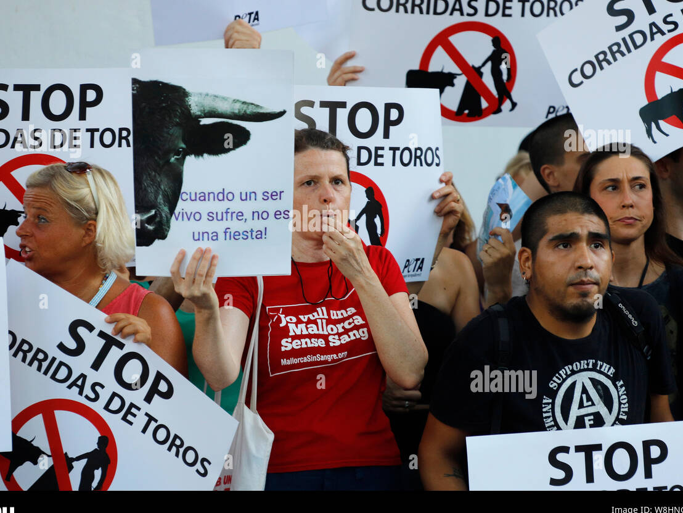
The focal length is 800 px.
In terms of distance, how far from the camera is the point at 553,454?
245 cm

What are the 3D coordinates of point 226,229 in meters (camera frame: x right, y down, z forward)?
(-0.34, -0.08, 2.35)

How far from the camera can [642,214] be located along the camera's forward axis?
107 inches

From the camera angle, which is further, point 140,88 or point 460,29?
point 460,29

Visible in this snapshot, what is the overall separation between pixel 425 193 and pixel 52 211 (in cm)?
122

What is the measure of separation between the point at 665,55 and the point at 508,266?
906 millimetres

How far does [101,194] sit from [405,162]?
1.01 m

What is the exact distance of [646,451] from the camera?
248cm

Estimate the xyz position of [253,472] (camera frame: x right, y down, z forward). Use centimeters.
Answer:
(-26, 64, 236)

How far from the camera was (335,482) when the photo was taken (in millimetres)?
2392

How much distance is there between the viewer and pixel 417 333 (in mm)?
2448

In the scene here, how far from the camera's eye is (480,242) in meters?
2.93

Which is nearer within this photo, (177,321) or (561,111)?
(177,321)

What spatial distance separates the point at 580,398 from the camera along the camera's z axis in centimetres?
245

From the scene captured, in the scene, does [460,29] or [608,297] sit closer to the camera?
[608,297]

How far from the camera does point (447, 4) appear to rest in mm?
3010

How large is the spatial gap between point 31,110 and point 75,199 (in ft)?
1.11

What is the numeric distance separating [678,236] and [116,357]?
201 centimetres

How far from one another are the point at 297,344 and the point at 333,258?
0.91ft

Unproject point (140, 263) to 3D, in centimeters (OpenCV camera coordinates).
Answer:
(-58, 2, 230)

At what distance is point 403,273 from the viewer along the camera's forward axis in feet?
8.94
